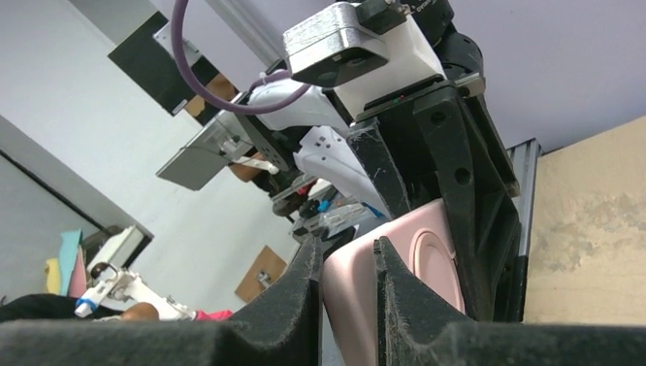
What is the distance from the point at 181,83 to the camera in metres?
1.22

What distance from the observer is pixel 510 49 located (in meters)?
0.62

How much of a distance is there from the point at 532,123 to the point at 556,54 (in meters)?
0.12

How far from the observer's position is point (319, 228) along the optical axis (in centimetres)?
111.6

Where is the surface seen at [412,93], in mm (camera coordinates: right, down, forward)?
(49, -48, 227)

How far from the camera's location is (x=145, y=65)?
3.895 ft

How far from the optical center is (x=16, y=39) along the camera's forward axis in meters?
2.57

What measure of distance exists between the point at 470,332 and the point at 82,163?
2933mm

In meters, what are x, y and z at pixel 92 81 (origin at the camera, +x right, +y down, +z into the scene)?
(-1.435, -0.634, 2.763)

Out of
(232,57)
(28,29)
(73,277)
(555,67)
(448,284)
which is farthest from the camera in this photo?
(28,29)

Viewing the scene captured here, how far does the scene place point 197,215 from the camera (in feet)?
9.63

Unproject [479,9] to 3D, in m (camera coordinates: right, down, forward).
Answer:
(0.230, -0.254, 0.609)

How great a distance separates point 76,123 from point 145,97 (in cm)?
47.9

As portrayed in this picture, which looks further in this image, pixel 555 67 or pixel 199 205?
pixel 199 205

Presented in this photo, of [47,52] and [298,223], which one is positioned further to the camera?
[47,52]

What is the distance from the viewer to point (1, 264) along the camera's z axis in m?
2.42

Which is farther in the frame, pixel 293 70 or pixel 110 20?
pixel 110 20

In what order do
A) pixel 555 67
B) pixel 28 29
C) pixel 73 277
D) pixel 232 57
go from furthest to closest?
pixel 28 29 > pixel 73 277 > pixel 232 57 > pixel 555 67

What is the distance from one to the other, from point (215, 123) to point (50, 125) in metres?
1.76

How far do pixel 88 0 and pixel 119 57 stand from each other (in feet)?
7.25

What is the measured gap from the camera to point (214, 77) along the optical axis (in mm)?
1273

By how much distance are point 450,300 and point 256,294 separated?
2957 millimetres

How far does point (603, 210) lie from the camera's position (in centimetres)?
49.9
